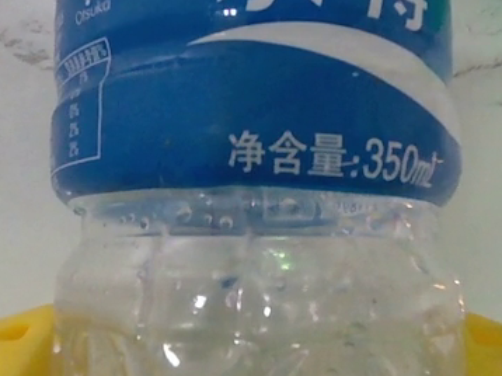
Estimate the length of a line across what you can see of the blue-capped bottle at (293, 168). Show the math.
Actual size ≈ 5.7 cm
Edges: (52, 168), (459, 168)
Apparent size = 459 - 52 = 407 px
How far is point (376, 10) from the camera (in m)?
0.066
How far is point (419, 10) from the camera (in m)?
0.070
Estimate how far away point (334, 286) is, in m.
0.064
